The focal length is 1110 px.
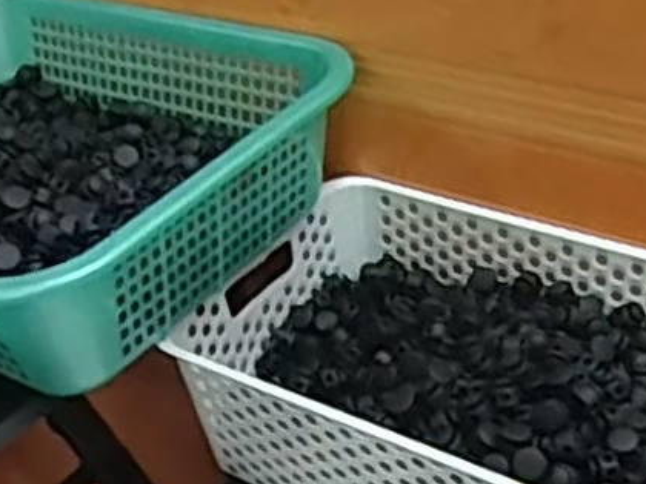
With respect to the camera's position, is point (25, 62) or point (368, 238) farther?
point (25, 62)

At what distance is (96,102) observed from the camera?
2.758 feet

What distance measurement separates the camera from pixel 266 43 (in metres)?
0.72

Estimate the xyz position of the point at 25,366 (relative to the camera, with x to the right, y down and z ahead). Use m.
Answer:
(-0.156, 0.065, 0.586)

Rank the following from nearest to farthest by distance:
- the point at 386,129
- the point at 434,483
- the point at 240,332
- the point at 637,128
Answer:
the point at 434,483 → the point at 637,128 → the point at 240,332 → the point at 386,129

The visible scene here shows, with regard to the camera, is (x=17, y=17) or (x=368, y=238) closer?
(x=368, y=238)

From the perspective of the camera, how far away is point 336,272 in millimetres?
772

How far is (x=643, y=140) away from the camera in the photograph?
636mm

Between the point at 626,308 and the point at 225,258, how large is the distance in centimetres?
24.6

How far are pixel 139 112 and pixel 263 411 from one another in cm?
28.6

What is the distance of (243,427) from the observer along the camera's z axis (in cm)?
63.7

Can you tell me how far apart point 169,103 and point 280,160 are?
179mm

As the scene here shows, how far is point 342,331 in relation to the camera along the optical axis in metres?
0.73

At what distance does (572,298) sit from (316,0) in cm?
25.3

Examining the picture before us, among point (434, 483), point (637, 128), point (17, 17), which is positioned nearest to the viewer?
point (434, 483)

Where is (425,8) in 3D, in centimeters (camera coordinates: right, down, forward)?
(6.3, -14.4, 67.7)

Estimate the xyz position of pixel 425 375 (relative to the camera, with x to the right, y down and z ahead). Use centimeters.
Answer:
(5.9, 7.7, 63.1)

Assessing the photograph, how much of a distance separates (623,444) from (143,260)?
27.0cm

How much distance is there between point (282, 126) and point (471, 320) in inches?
6.85

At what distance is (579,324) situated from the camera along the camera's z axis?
0.65 meters

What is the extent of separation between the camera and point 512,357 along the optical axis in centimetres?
62.2

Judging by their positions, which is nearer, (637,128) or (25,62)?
(637,128)

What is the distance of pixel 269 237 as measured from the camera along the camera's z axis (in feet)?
2.26
